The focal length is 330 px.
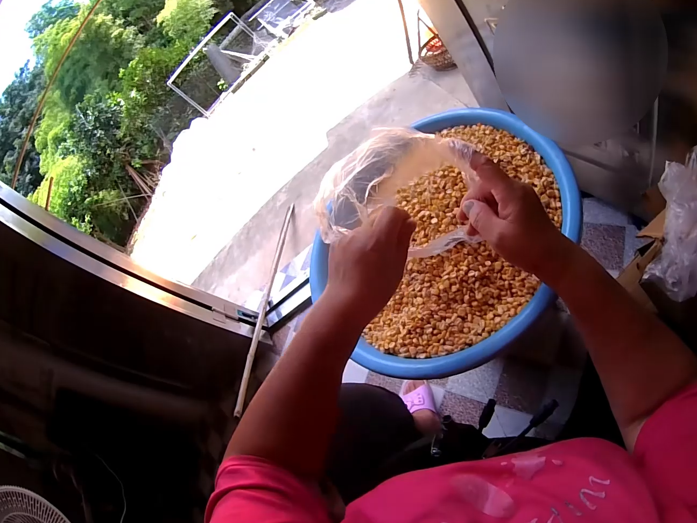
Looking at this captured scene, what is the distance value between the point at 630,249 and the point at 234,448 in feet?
3.207

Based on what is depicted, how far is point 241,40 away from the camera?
21.193ft

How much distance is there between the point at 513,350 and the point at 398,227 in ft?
2.019

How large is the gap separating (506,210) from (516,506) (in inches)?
10.03

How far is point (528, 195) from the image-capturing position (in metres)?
0.259

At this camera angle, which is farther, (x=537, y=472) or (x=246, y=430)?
(x=246, y=430)

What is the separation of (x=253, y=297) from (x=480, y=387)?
137.9 cm

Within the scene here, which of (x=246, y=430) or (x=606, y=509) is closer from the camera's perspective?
(x=606, y=509)

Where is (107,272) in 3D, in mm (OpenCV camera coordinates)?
(-833, 34, 911)

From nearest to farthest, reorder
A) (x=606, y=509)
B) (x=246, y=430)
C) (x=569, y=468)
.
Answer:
(x=606, y=509) → (x=569, y=468) → (x=246, y=430)

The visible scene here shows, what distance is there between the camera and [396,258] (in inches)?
12.66

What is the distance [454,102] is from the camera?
5.364ft

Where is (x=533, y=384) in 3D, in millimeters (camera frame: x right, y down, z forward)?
(454, 310, 689)

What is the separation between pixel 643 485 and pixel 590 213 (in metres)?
0.846

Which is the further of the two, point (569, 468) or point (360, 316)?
point (360, 316)

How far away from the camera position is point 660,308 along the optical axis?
31.9 cm

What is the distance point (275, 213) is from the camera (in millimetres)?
2317

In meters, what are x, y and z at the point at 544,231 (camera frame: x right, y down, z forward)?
(0.170, -0.027, 0.252)

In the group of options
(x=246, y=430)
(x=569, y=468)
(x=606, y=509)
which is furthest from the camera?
(x=246, y=430)

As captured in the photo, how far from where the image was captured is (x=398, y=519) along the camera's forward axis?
0.664 ft

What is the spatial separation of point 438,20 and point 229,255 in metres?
2.202

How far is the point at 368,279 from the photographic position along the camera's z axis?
1.027 ft

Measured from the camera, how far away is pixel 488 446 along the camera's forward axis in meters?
0.321
